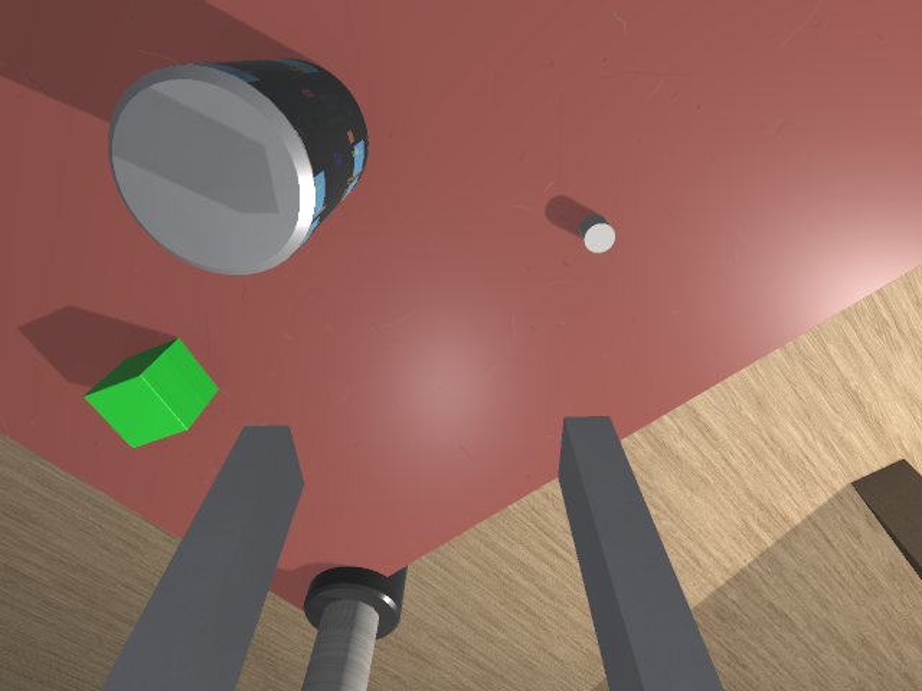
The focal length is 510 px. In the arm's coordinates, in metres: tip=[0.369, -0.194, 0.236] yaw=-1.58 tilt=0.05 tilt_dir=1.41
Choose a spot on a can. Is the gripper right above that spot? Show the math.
Can: at (235, 159)
Spot straight below the gripper: (457, 233)
Gap right in the image ≈ -0.071 m
Gap up in the image ≈ 0.064 m
Image right, in the arm's axes = (cos(yaw), sin(yaw)) = (cos(-1.58), sin(-1.58)) = (-0.009, -1.000)
Image up, in the arm's axes = (-sin(yaw), cos(yaw)) = (1.000, -0.009)
Move = gap right × image right + gap up × image up = -0.071 × (-0.009, -1.000) + 0.064 × (1.000, -0.009) = (0.065, 0.070) m
Goal = tip + move = (0.369, -0.194) + (0.065, 0.070) = (0.434, -0.124) m
Distance to move = √(0.065² + 0.070²) = 0.096 m
Lined up (within 0.02 m)? 0.096 ≥ 0.02, so no
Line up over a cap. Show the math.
Cap: at (597, 233)
Spot straight below the gripper: (457, 233)
Gap right in the image ≈ 0.078 m
Gap up in the image ≈ 0.005 m
Image right, in the arm's axes = (cos(yaw), sin(yaw)) = (cos(-1.58), sin(-1.58)) = (-0.009, -1.000)
Image up, in the arm's axes = (-sin(yaw), cos(yaw)) = (1.000, -0.009)
Move = gap right × image right + gap up × image up = 0.078 × (-0.009, -1.000) + 0.005 × (1.000, -0.009) = (0.004, -0.078) m
Goal = tip + move = (0.369, -0.194) + (0.004, -0.078) = (0.373, -0.272) m
Distance to move = √(0.004² + (-0.078)²) = 0.078 m
Lined up before moving (within 0.02 m)? 0.078 ≥ 0.02, so no
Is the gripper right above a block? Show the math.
Block: at (153, 393)
Spot straight below the gripper: (457, 233)
Gap right in the image ≈ -0.187 m
Gap up in the image ≈ -0.084 m
Image right, in the arm's axes = (cos(yaw), sin(yaw)) = (cos(-1.58), sin(-1.58)) = (-0.009, -1.000)
Image up, in the arm's axes = (-sin(yaw), cos(yaw)) = (1.000, -0.009)
Move = gap right × image right + gap up × image up = -0.187 × (-0.009, -1.000) + (-0.084) × (1.000, -0.009) = (-0.082, 0.188) m
Goal = tip + move = (0.369, -0.194) + (-0.082, 0.188) = (0.287, -0.006) m
Distance to move = √((-0.082)² + 0.188²) = 0.205 m
Lined up (within 0.02 m)? 0.205 ≥ 0.02, so no
